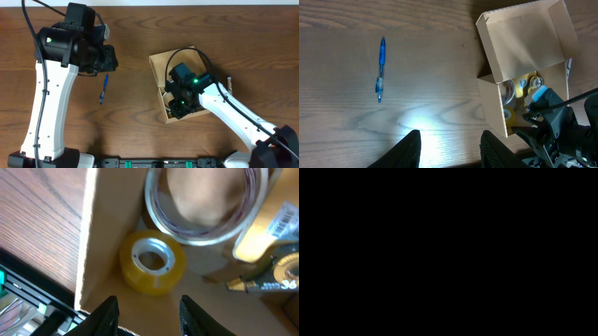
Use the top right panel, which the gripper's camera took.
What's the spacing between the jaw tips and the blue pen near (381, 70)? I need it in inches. 11.6
